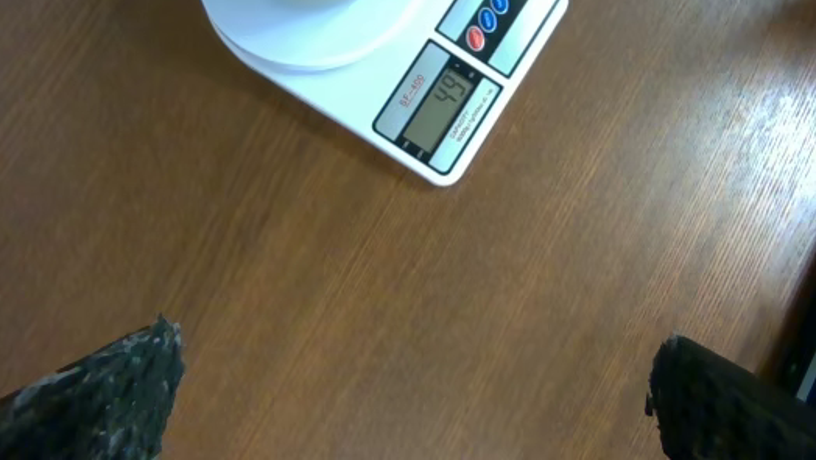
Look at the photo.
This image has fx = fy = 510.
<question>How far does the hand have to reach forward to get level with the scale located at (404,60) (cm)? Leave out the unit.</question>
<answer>24.3</answer>
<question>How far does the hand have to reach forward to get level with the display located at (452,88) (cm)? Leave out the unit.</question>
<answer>23.7</answer>
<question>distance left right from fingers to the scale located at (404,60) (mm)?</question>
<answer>left 12</answer>
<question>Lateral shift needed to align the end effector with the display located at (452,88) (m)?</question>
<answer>right 0.017</answer>
